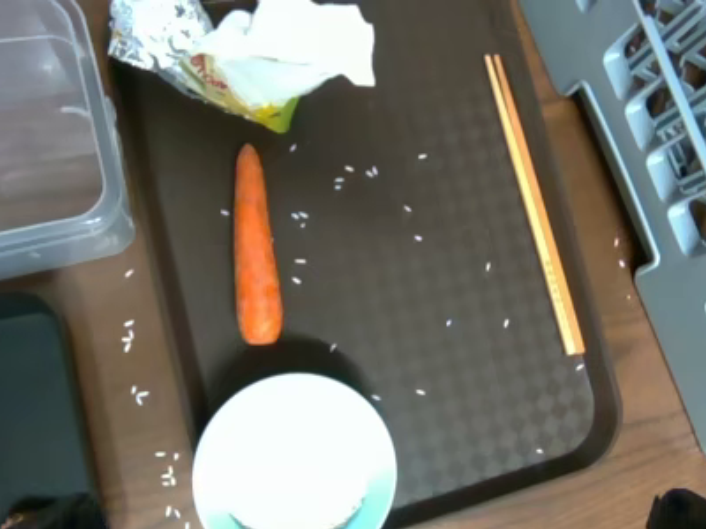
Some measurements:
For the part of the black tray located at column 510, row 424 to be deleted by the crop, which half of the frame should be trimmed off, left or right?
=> right
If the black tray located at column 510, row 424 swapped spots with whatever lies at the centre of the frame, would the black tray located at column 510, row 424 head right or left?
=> left
